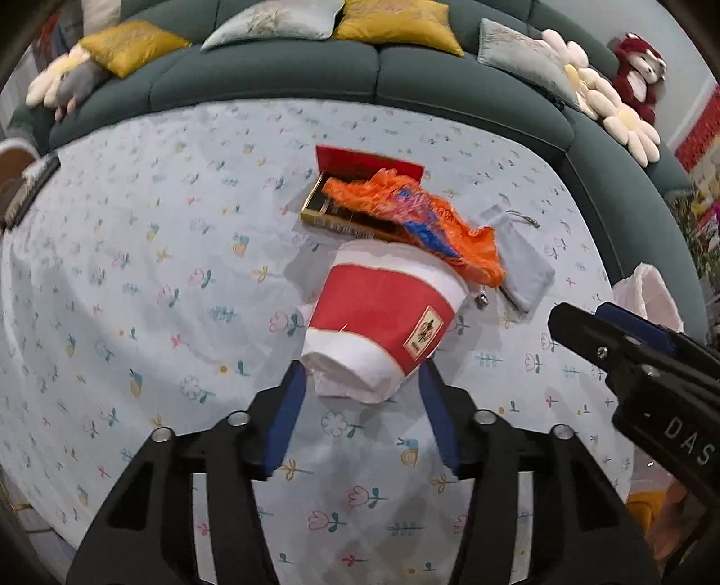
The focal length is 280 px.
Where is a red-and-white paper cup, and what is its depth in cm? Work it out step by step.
Pixel: (388, 301)
Opposite edges: (318, 299), (434, 348)
Apparent span = sqrt((434 - 318)^2 + (348 - 299)^2) = 126 px
Real span: about 7.1 cm
Depth = focal length * real span / apparent span = 280 * 7.1 / 126 = 15.8 cm
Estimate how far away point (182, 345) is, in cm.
16.2
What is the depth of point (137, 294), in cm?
17.1
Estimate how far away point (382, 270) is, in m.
0.153
